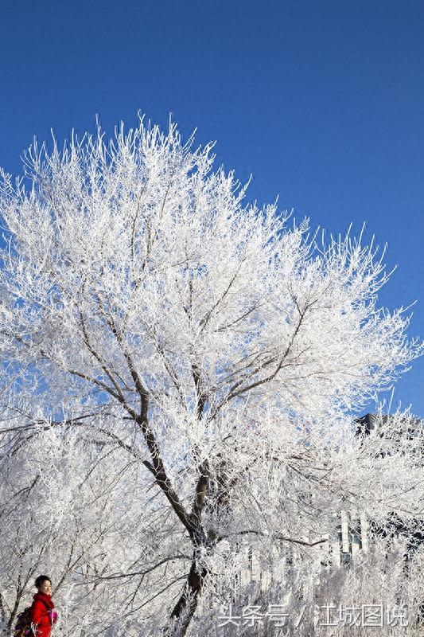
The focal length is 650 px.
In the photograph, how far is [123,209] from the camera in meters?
8.59

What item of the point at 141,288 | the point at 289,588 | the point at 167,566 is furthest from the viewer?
the point at 167,566

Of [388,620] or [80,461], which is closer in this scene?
[388,620]

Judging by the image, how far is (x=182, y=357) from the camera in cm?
829

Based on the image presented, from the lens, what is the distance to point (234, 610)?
4605mm

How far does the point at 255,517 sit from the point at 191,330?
2.56 meters

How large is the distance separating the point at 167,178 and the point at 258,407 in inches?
133

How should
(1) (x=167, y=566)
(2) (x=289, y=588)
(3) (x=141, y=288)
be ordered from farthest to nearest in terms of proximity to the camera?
(1) (x=167, y=566), (3) (x=141, y=288), (2) (x=289, y=588)

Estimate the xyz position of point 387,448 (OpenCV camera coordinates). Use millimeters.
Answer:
(2402, 1777, 8852)

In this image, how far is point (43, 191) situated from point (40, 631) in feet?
19.0

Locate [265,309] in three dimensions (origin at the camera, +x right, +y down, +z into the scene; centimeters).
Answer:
(73, -13, 893)

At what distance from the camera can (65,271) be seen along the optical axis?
8469 mm

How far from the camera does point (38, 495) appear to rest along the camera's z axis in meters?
8.13

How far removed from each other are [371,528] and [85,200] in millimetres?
5977

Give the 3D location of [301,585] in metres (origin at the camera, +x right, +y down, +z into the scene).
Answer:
(0.72, 2.15, 5.23)

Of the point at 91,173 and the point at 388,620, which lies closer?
the point at 388,620

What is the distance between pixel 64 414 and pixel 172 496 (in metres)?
1.77

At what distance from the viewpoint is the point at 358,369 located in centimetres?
895

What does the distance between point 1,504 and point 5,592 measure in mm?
3433

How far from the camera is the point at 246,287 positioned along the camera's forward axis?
881cm

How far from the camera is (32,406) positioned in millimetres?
8891

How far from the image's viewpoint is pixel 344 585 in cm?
510

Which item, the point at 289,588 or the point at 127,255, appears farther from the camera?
the point at 127,255
